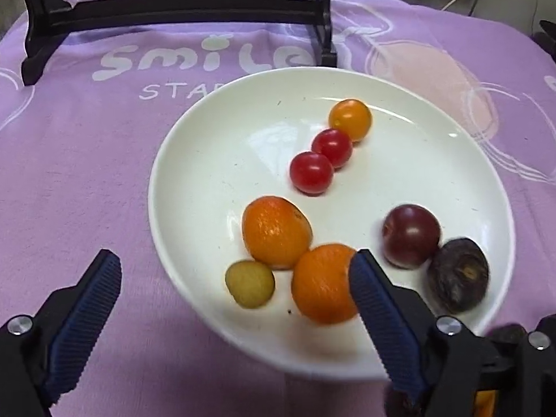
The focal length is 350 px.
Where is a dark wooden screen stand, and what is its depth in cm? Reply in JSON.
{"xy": [55, 18], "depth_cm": 37.4}
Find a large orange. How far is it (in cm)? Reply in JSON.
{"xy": [274, 228], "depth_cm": 18.3}
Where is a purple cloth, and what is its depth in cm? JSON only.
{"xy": [17, 182], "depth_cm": 25.1}
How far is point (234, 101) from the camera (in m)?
0.280
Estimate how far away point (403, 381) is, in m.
0.064
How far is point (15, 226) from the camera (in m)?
0.224
